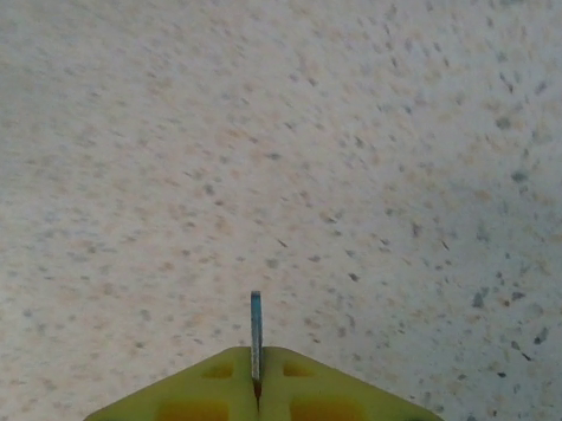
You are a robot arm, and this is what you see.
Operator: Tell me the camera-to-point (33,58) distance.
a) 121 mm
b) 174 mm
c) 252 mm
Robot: c)
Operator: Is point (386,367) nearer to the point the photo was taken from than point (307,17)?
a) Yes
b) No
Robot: a)
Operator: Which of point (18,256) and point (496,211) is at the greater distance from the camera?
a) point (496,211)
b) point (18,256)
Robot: b)
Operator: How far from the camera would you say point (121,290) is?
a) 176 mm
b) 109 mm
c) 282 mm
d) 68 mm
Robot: a)
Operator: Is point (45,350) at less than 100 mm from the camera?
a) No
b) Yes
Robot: a)
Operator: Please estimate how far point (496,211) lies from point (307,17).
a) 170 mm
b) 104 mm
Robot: b)
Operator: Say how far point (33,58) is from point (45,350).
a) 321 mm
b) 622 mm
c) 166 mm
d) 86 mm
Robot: c)
